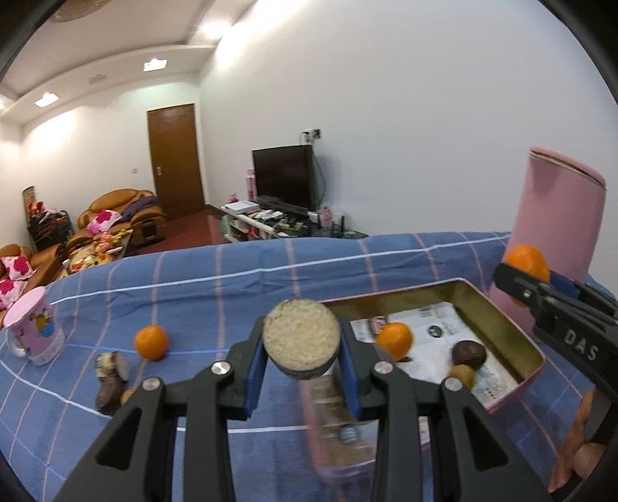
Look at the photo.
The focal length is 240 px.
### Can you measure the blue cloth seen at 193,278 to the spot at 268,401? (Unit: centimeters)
about 17.2 cm

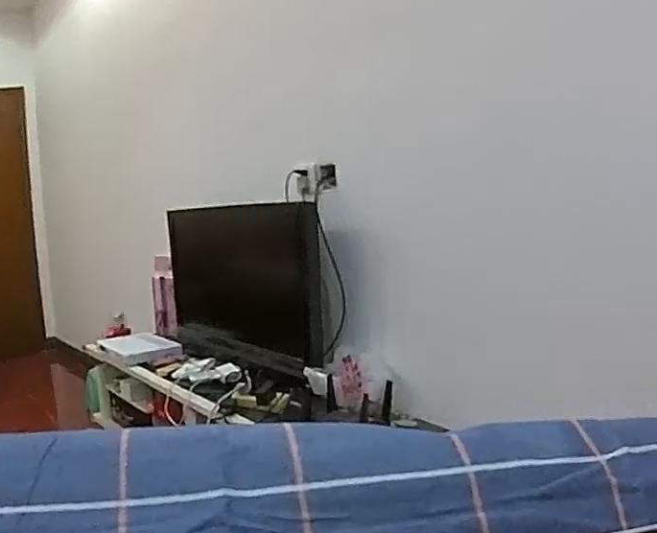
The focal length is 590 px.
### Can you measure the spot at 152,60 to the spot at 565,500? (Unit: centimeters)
about 264.2 cm

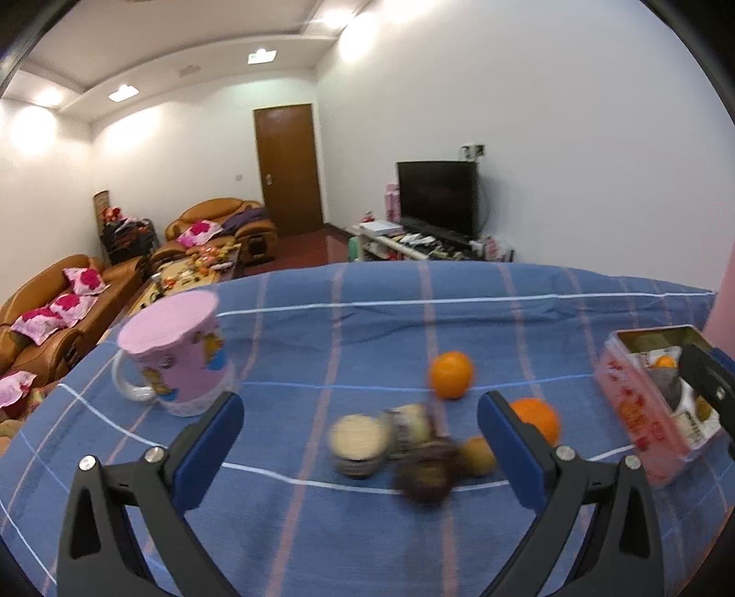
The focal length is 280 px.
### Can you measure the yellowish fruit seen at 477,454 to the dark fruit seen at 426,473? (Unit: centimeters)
about 3.6 cm

